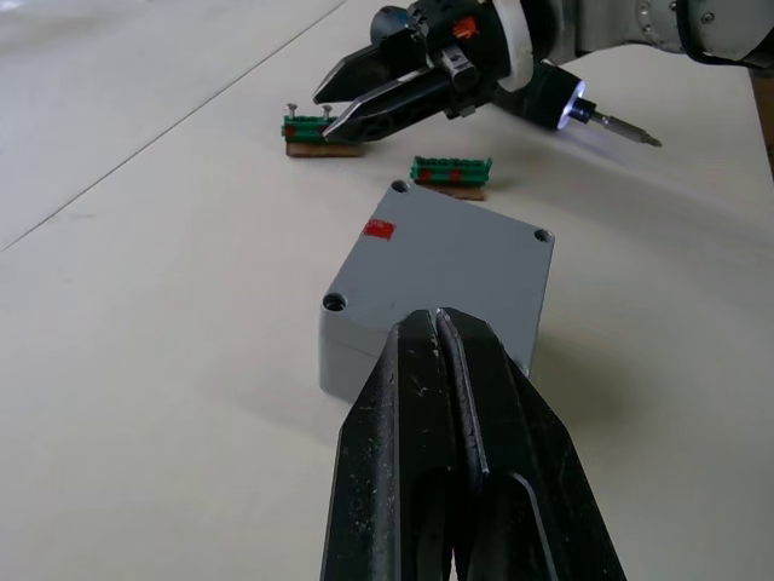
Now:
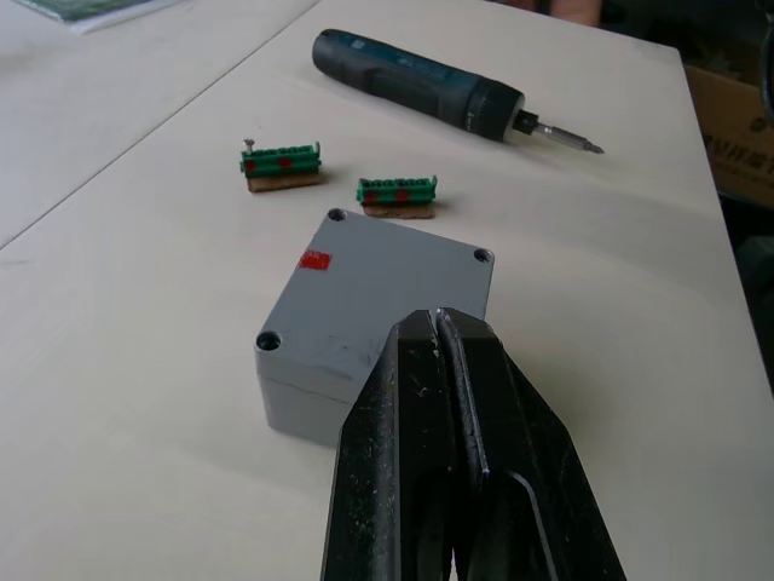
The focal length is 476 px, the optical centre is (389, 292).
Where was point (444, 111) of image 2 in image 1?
[500, 95]
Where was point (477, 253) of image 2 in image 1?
[537, 233]
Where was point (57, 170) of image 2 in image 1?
[122, 130]
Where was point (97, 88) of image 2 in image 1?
[160, 54]
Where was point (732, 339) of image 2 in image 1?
out of view
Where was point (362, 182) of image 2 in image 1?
[417, 159]
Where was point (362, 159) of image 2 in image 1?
[416, 138]
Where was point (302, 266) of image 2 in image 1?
[367, 234]
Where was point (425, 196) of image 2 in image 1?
[478, 178]
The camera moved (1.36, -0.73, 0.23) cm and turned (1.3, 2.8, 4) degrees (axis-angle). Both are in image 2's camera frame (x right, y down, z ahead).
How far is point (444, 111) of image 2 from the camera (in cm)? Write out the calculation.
Same point in image 1: (500, 95)
Lens distortion: small
Without the rotation = (500, 95) rotated by (-1.3, -2.8, -4) degrees = (462, 103)
Parallax in x = 462 - 444 = 18 px
Pixels from centre = 462 - 389 = 73 px
Depth = (focal length * move right - pixels from centre * move ahead) / parallax = (476 * 1.36 - 73 * 0.23) / 18 = (647.36 - 16.79) / 18 = 630.57 / 18 = 35.0 cm
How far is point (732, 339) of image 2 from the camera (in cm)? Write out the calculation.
Same point in image 1: out of view, so can't triangulate
Depth by eye ≈ 25.6 cm
